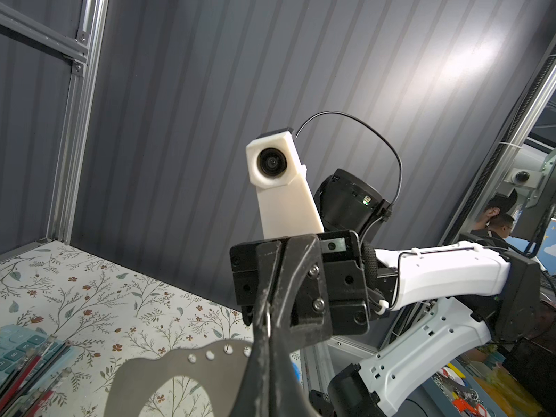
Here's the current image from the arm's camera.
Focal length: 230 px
**What's the depth of the calculator at pixel (6,348) in this frame in centimetres? Roughly is fine.**
About 34 cm

**So how far away from us is the surface at (392,375) in this picture in centimetres? Roughly is fine.**
About 37 cm

**Camera distance of the surface at (73,281) in centimetres? Roughly is fine.**
About 51 cm

